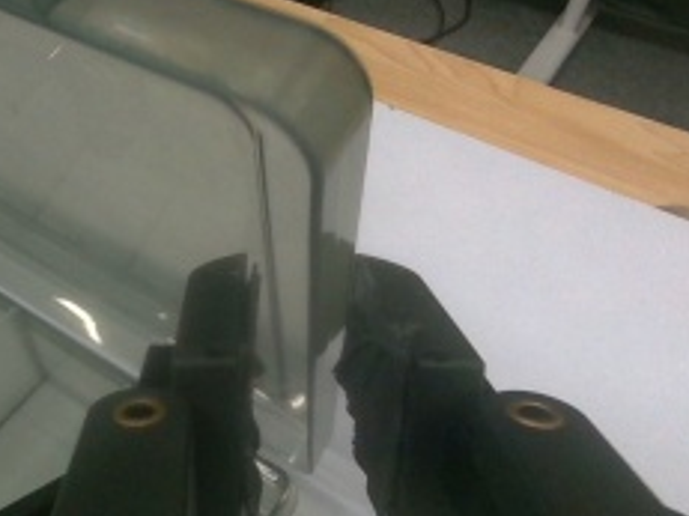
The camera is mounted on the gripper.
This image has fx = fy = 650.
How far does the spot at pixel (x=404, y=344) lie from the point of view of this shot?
79 millimetres
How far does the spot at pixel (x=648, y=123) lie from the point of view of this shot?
386 millimetres
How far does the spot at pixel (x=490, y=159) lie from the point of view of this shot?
318 millimetres
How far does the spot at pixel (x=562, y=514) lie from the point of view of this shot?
58 millimetres
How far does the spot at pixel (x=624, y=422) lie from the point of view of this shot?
235 millimetres
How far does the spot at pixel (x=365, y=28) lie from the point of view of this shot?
415 millimetres
